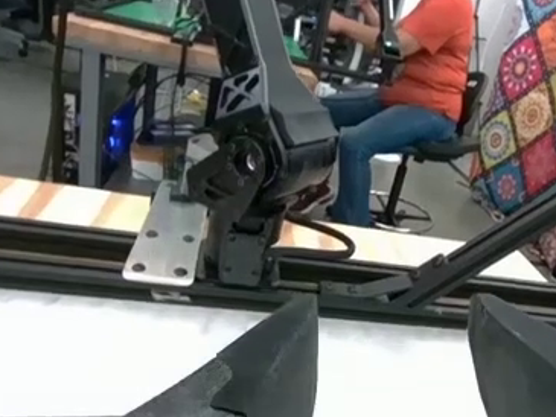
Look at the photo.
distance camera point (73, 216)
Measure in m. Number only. 0.473
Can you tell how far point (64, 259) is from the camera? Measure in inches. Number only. 15.5
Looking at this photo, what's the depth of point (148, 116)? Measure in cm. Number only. 248.9
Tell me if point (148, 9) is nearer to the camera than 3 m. Yes
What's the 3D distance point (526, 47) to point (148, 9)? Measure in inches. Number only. 85.3
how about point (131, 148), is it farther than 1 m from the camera Yes
